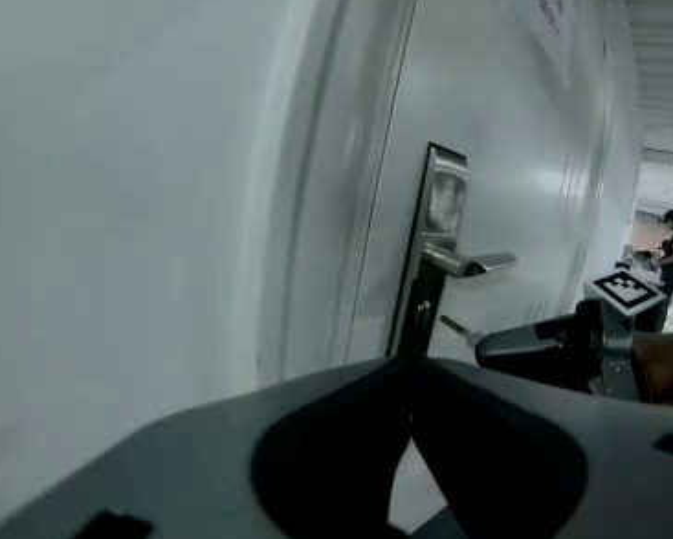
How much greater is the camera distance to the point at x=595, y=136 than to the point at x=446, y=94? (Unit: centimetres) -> Approximately 32.8 cm.
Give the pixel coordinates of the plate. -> x=439, y=217
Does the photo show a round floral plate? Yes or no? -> No.
